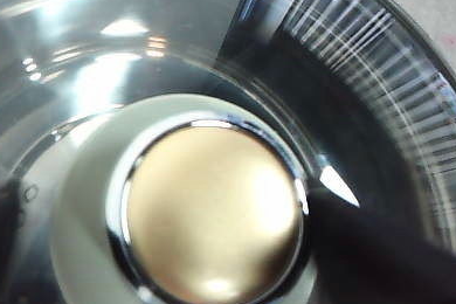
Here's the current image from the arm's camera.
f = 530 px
Question: Would you say the lid knob is wider than 1 inch? Return a boolean.
Answer: True

